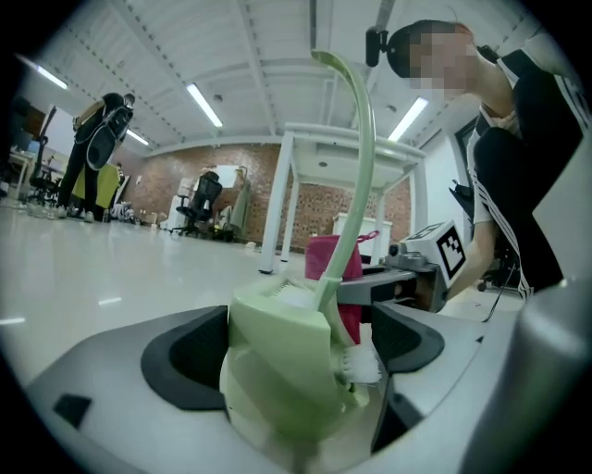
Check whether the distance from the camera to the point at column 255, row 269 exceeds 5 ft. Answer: no
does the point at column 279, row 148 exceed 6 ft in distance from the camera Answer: yes
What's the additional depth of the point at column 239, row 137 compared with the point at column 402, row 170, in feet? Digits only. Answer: 7.8
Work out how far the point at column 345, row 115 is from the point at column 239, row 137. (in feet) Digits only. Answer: 8.7
